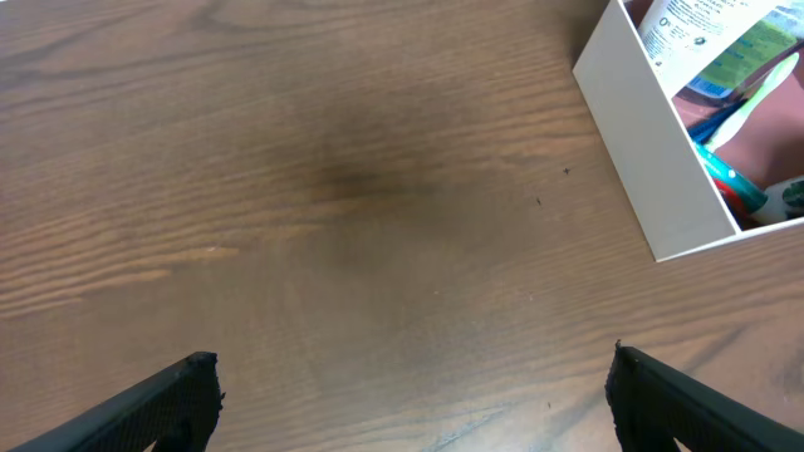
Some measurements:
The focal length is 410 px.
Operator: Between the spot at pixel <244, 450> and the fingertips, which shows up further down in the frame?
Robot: the spot at pixel <244, 450>
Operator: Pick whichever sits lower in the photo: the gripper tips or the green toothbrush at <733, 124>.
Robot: the gripper tips
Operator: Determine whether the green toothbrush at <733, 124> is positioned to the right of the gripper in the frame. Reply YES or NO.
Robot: YES
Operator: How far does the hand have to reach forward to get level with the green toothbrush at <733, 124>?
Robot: about 10.7 in
